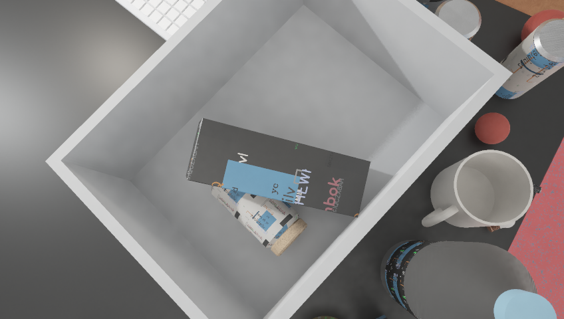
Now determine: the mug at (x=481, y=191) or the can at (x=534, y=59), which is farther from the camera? The mug.
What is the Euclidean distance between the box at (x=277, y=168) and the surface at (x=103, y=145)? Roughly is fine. 21 cm.
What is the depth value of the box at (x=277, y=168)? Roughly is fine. 47 cm.
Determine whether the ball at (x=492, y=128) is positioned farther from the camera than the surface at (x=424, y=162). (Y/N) Y.
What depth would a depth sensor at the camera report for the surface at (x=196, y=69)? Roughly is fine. 53 cm.
